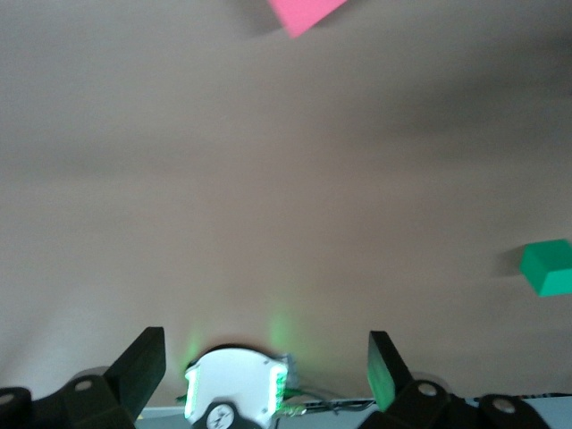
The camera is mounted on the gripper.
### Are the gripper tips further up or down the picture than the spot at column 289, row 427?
up

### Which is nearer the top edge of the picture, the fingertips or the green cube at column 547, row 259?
the green cube at column 547, row 259

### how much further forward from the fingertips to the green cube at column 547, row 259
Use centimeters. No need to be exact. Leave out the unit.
27

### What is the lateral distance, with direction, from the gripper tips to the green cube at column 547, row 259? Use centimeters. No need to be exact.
34 to the right

